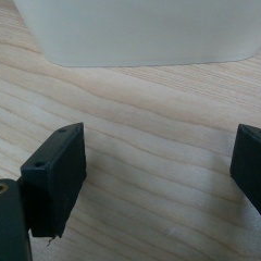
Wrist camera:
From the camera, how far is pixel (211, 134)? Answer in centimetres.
11.6 cm

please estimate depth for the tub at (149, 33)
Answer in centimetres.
10.2 cm

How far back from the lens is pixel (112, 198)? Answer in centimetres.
10.2 cm

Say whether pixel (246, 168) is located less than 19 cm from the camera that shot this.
yes

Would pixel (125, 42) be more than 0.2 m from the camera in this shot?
no

